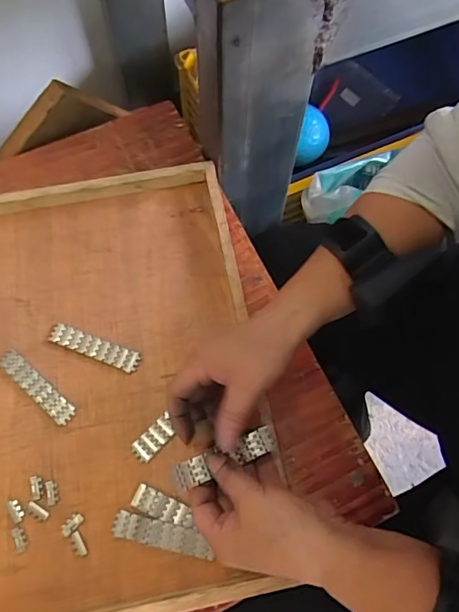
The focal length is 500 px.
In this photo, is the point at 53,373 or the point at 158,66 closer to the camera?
the point at 53,373

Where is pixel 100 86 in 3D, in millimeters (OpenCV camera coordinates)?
(-262, -445, 1008)

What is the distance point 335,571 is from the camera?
12.19 inches

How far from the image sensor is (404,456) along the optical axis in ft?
3.136

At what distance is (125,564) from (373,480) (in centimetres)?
22.3

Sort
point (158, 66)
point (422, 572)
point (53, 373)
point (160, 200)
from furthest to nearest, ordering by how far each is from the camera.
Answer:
point (158, 66) > point (160, 200) > point (53, 373) > point (422, 572)

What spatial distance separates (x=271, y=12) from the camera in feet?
1.255

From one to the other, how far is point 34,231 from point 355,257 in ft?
1.091

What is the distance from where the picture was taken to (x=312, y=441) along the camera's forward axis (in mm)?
459

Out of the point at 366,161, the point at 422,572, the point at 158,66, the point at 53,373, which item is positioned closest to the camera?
the point at 422,572

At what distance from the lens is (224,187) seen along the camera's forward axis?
0.574 m

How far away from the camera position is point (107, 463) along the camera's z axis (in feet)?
1.458

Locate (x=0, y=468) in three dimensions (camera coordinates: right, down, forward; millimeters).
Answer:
(-200, 142, 439)

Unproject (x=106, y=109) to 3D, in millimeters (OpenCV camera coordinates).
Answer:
(-152, -244, 618)

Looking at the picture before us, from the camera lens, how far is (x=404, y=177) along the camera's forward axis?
388 mm

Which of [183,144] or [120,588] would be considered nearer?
[120,588]

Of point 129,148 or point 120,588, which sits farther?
point 129,148

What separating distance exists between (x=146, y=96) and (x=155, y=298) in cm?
73.2

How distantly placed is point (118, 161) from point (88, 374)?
249 millimetres

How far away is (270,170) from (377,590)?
43.5 centimetres

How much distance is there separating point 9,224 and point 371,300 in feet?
1.247

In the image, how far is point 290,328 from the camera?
0.374 meters

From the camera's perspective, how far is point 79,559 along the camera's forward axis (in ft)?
1.366
